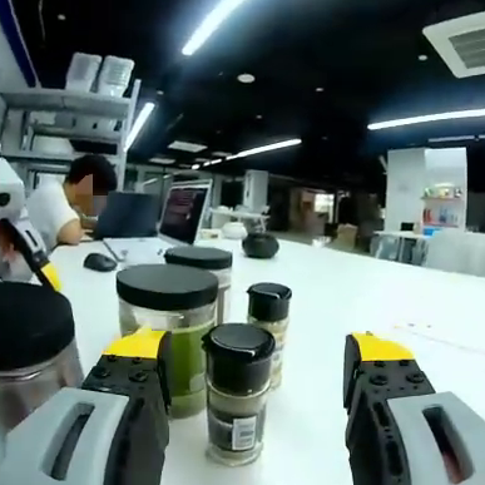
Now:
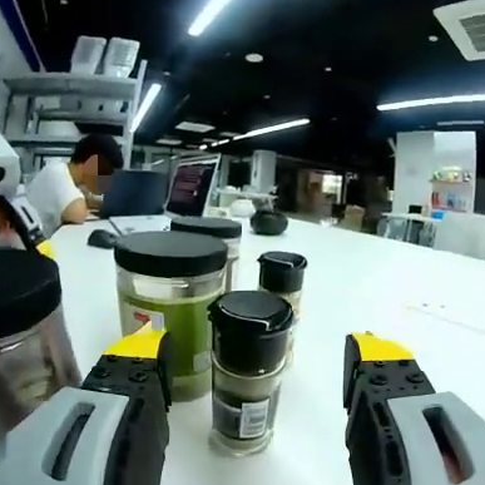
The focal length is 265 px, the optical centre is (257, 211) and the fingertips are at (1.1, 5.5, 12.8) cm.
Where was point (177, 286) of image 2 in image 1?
[173, 317]
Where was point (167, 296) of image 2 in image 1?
[164, 326]
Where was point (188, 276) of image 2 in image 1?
[183, 309]
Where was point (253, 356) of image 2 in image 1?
[241, 379]
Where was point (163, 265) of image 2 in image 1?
[160, 299]
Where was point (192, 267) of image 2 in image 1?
[186, 301]
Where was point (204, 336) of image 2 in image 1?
[199, 360]
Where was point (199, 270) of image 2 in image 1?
[192, 303]
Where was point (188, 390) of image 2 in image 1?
[185, 408]
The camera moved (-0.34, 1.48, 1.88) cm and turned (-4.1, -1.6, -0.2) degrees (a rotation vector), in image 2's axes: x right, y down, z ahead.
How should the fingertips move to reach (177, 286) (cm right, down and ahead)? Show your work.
In image 1: (173, 317)
Lens distortion: too large to triangulate
Estimated depth ≈ 15.2 cm
Right of the camera ≈ -4.9 cm
Down from the camera ≈ 4.6 cm
From the fingertips = (right, down, depth) − fingertips = (-4.9, 4.6, 15.2) − (1.1, 5.5, 12.8) = (-6.0, -0.9, 2.4) cm
Between the fingers? no
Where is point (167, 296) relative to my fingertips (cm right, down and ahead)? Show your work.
In image 1: (164, 326)
Lens distortion: too large to triangulate
Estimated depth ≈ 15.0 cm
Right of the camera ≈ -5.5 cm
Down from the camera ≈ 5.2 cm
From the fingertips = (right, down, depth) − fingertips = (-5.5, 5.2, 15.0) − (1.1, 5.5, 12.8) = (-6.6, -0.3, 2.2) cm
Between the fingers? no
